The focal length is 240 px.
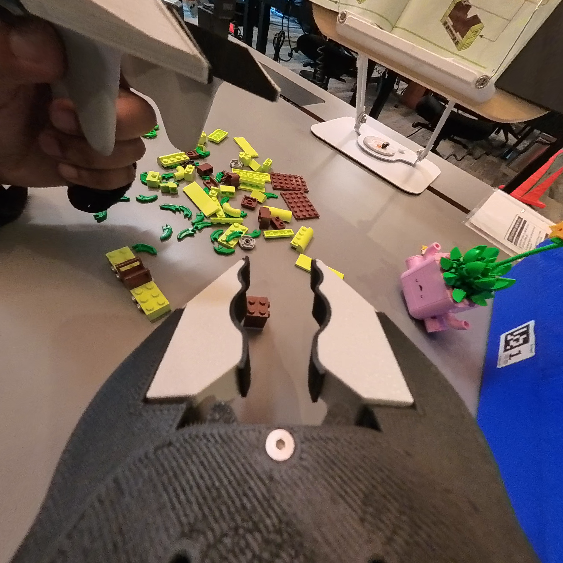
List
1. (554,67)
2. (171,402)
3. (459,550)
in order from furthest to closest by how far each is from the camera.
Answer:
(554,67)
(171,402)
(459,550)

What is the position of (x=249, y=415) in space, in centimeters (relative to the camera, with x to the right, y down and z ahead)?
(-2.0, 8.5, 14.9)

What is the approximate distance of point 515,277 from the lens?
255 mm

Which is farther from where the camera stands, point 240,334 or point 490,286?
point 490,286

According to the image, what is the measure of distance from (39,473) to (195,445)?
0.13 meters

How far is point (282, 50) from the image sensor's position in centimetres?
350.6

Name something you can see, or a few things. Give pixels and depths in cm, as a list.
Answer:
- tabletop [350,195]: 33.1 cm

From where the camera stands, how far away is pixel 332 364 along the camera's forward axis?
2.81 inches

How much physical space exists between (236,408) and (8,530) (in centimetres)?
10.5

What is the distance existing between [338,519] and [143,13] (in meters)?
0.14

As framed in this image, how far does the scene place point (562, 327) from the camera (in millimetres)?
162

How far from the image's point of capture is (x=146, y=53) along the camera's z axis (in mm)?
74

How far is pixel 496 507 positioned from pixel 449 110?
430 mm

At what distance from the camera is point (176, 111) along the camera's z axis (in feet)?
0.46

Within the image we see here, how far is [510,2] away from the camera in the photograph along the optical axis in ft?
0.78

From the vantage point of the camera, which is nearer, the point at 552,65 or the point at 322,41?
the point at 552,65

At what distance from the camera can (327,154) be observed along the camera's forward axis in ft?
1.27

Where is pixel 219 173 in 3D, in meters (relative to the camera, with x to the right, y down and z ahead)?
(-0.074, -0.130, 0.283)
